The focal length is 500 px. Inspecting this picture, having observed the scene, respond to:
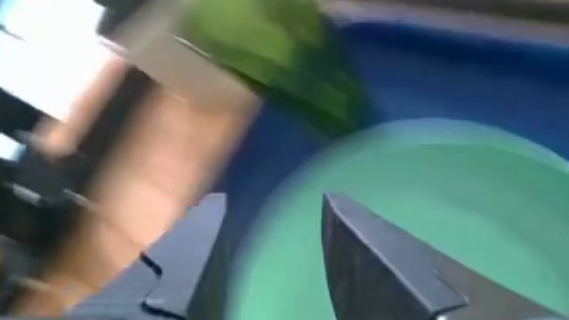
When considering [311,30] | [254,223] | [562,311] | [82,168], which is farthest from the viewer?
[82,168]

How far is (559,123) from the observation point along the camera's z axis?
340mm

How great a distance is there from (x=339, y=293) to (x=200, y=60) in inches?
15.72

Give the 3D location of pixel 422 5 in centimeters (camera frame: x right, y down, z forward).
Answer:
(11.3, -12.9, 42.4)

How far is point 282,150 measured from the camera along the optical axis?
44.5cm

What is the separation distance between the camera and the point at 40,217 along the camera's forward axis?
548 millimetres

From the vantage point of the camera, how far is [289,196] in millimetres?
381

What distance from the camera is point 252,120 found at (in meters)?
0.476

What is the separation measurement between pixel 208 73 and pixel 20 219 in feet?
0.887

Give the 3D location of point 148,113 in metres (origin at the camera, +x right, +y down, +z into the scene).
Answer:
(-0.160, -0.055, 0.571)

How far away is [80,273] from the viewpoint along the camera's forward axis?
519 mm

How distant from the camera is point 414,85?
0.406 m

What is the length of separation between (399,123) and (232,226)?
16.4 centimetres

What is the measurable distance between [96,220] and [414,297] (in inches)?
20.78

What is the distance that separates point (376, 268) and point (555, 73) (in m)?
0.329

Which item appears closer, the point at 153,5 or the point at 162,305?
the point at 162,305

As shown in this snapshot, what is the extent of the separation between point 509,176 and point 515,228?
0.032 meters

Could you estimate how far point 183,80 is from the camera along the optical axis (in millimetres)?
491

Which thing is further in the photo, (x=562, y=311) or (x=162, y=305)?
(x=562, y=311)

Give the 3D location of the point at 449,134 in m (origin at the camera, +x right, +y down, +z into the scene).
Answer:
(0.105, -0.017, 0.336)

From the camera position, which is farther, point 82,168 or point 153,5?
point 82,168

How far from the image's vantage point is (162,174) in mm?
516

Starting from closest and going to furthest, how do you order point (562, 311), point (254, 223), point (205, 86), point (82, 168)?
1. point (562, 311)
2. point (254, 223)
3. point (205, 86)
4. point (82, 168)
